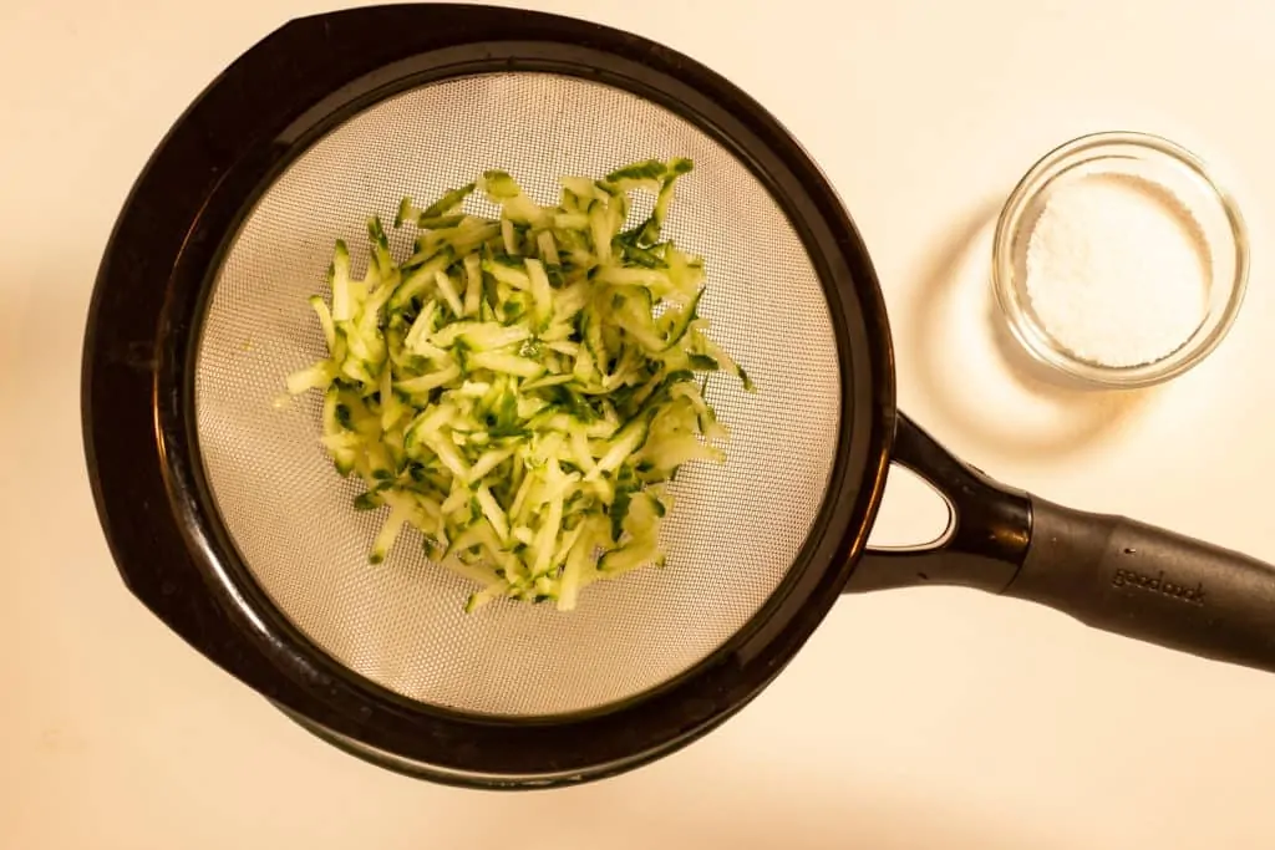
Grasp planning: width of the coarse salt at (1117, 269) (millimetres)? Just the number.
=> 49
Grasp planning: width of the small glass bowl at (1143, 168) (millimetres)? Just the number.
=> 69
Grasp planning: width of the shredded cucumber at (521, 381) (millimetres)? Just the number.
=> 103
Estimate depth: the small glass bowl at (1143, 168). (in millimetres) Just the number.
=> 445
